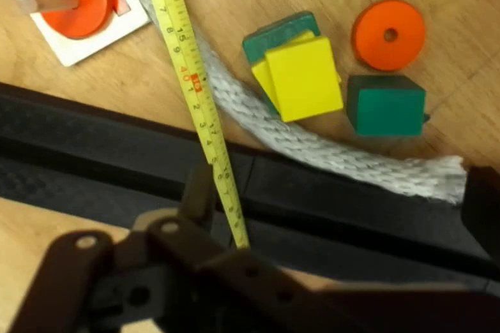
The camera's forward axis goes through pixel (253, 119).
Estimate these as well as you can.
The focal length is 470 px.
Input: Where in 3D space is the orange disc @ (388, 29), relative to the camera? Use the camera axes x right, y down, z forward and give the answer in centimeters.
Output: (7.1, -4.8, 24.6)
